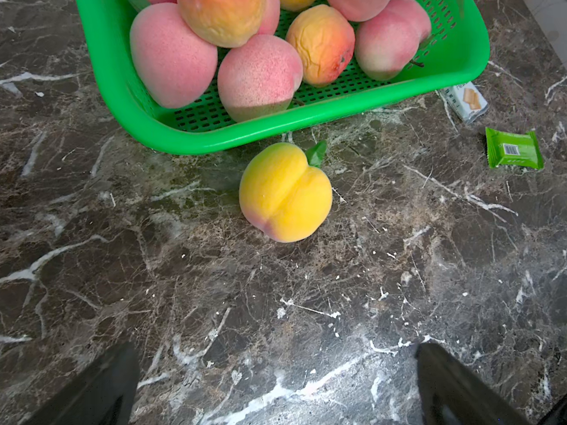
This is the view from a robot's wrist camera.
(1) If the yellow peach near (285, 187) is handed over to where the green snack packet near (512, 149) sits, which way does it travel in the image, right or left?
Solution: Right.
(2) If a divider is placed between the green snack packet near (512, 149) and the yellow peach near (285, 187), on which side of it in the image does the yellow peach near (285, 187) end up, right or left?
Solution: Left.
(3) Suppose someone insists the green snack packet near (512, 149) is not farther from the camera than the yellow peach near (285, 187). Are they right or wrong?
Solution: Wrong.
